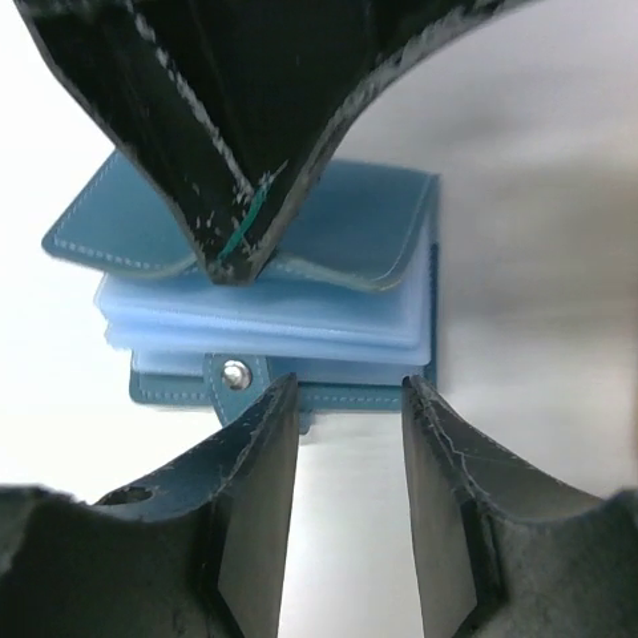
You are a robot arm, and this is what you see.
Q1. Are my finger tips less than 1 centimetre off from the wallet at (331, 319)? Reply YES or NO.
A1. NO

